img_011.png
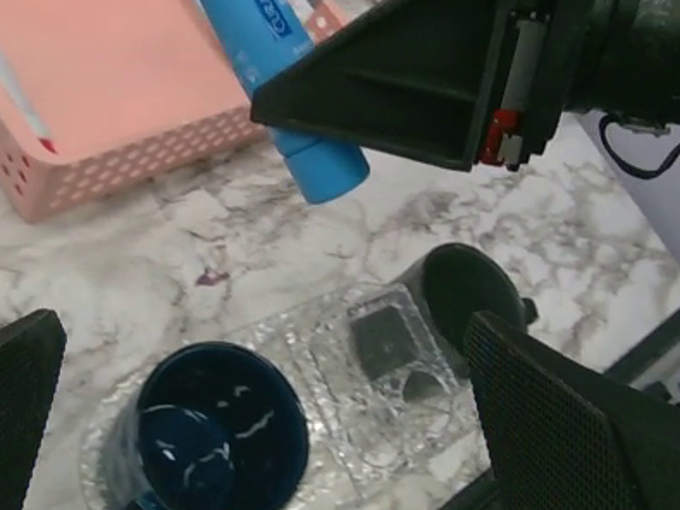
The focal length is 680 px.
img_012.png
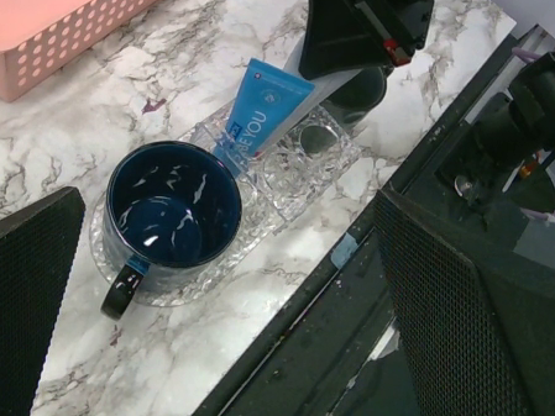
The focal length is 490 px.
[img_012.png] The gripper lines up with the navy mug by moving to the left.
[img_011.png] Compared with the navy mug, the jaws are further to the right in the image.
